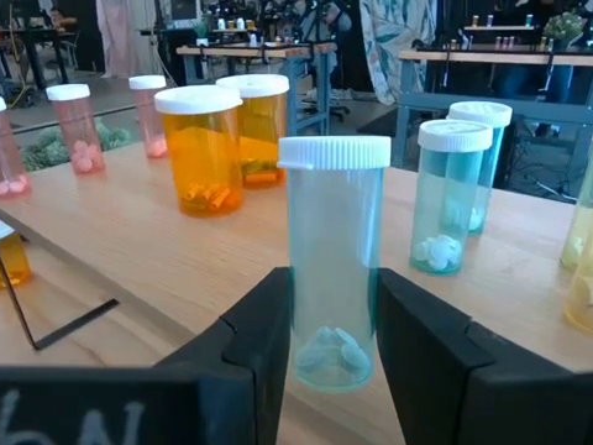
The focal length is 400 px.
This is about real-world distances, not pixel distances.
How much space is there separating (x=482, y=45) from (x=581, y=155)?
105.1 cm

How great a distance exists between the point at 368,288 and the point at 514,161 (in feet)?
11.057

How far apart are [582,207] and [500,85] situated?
3169 millimetres

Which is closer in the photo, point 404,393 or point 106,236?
point 404,393

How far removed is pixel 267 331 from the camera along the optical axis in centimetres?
7.0

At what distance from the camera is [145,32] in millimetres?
3762

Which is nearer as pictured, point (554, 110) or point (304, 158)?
point (304, 158)

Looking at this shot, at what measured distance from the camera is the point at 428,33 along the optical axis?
148.25 inches

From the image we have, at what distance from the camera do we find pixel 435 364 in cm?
7.1

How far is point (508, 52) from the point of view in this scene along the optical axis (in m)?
2.670

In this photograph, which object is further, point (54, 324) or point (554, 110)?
point (554, 110)

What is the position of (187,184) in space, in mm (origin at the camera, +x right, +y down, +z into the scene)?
(-62, -21, 225)

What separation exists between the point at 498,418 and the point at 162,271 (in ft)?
0.485

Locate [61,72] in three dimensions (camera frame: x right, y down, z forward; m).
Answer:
(-2.929, -1.867, 4.894)

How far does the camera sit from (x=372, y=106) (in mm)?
4842

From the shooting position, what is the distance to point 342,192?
0.095 meters

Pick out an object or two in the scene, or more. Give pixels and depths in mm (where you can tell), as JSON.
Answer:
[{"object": "teal bottle", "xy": [331, 267], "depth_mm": 99}, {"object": "small orange bottle", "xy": [14, 263]}]

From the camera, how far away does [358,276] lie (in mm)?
100
